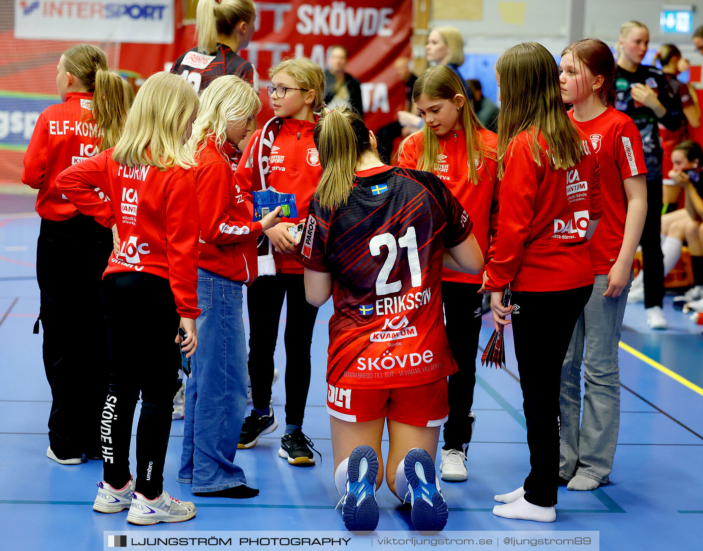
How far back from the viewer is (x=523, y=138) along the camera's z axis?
17.8 feet

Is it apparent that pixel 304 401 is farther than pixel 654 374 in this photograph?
No

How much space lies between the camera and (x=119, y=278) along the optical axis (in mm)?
5289

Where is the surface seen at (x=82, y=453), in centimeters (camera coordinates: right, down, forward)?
(-124, 82, 674)

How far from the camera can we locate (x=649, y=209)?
38.5 feet

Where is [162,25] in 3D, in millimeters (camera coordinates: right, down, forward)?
(-2923, -3864, 22687)

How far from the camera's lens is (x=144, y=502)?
215 inches

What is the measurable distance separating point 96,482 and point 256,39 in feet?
54.6

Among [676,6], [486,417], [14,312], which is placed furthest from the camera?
[676,6]

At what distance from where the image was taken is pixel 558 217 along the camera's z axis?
219 inches

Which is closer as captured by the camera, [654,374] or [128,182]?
[128,182]

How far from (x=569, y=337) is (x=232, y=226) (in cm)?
138

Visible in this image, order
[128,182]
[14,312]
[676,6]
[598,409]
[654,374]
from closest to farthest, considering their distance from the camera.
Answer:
[128,182]
[598,409]
[654,374]
[14,312]
[676,6]

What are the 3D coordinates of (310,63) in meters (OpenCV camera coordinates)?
(-0.19, -0.99, 6.88)

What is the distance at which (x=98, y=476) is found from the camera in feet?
21.0

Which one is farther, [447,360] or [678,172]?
[678,172]

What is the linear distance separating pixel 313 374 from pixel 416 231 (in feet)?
14.3

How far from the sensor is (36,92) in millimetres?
22969

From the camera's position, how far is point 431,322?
18.1ft

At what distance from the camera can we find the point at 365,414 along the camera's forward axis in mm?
5477

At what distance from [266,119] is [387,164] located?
1655cm

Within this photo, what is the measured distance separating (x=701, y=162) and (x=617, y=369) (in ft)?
24.8

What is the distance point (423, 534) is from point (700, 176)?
894 centimetres
